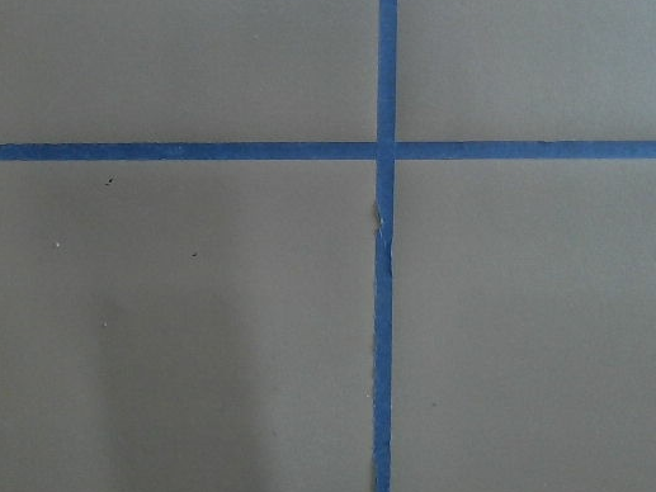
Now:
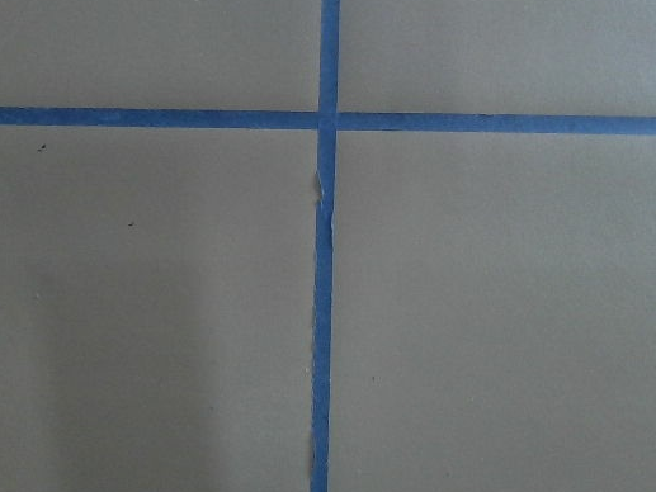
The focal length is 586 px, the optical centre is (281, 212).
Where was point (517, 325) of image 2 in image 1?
[579, 351]
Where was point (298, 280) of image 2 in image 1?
[359, 308]
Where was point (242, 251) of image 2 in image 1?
[303, 280]
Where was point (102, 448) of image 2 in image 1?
[168, 472]
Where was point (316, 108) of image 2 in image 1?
[374, 138]
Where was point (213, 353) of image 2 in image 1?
[276, 379]
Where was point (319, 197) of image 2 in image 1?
[378, 225]
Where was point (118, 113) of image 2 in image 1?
[182, 147]
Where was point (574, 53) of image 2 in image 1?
[634, 79]
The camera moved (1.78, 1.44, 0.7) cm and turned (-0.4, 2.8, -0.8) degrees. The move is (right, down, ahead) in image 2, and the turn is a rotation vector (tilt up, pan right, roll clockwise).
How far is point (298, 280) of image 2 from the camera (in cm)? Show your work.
In image 1: (359, 308)
Lens distortion: small
Without the rotation = (359, 308) rotated by (0.4, -2.8, 0.8) degrees = (329, 304)
Shift in x = 329 − 298 = 31 px
Pixels from centre = 329 − 281 = 48 px
Depth = (focal length × move right − pixels from centre × move ahead) / shift = (586 × 1.78 − 48 × 0.7) / 31 = (1043.08 − 33.6) / 31 = 1009.48 / 31 = 32.6 cm
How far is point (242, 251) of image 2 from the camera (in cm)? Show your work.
In image 1: (303, 280)
Lens distortion: small
Without the rotation = (303, 280) rotated by (0.4, -2.8, 0.8) degrees = (273, 276)
Shift in x = 273 − 242 = 31 px
Pixels from centre = 273 − 281 = -8 px
Depth = (focal length × move right − pixels from centre × move ahead) / shift = (586 × 1.78 − (-8) × 0.7) / 31 = (1043.08 − (-5.6)) / 31 = 1048.68 / 31 = 33.8 cm
